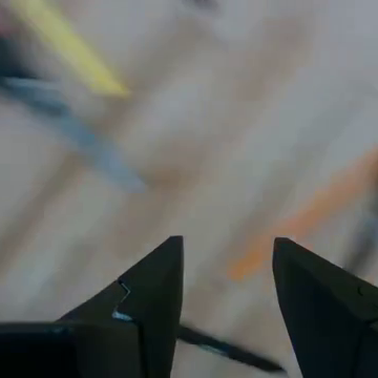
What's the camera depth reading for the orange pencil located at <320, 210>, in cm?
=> 27.1
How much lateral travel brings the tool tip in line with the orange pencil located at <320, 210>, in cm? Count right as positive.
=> 8.7
